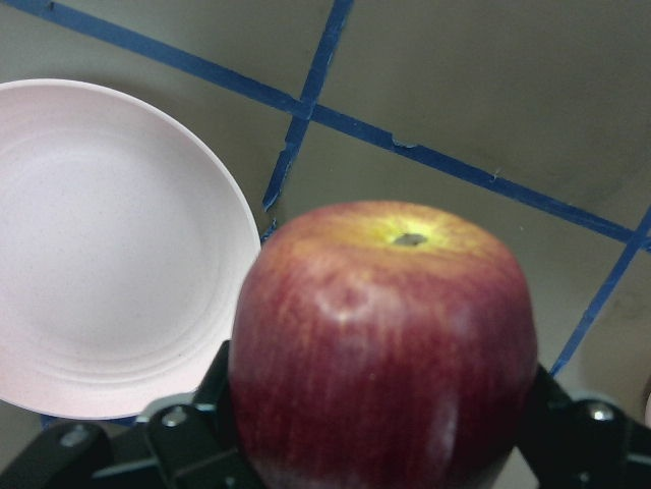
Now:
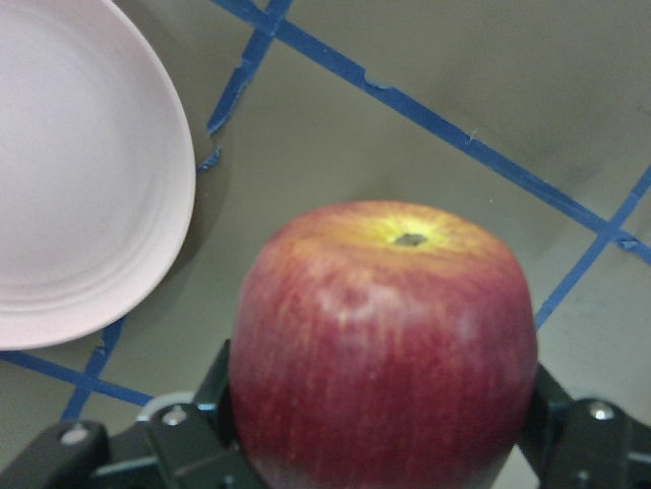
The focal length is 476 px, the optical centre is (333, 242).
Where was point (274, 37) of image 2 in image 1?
[310, 120]
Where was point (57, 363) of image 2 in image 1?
hidden
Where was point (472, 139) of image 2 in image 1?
[496, 177]
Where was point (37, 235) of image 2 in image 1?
[131, 315]
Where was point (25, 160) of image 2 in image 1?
[117, 254]
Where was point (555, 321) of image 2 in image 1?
[598, 327]
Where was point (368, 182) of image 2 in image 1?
hidden
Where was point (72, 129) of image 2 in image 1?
[152, 224]
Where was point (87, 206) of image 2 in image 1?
[171, 284]
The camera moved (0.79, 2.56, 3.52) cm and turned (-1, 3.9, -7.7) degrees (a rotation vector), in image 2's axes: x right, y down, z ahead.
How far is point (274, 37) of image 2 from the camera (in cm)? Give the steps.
Match in image 1: (310, 120)
Lens distortion: small
Corrected for the turn = (310, 120) rotated by (1, -3.9, 7.7) degrees = (295, 106)
Parallax in y = 106 - 37 = 69 px
Pixels from centre = 106 - 242 = -136 px
Depth = (focal length * move down - pixels from centre * move ahead) / parallax = (476 * 2.56 - (-136) * 3.52) / 69 = (1218.56 - (-478.72)) / 69 = 1697.28 / 69 = 24.6 cm
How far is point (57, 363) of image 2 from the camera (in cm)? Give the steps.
Match in image 1: hidden, so can't triangulate
Depth by eye ~ 29.2 cm
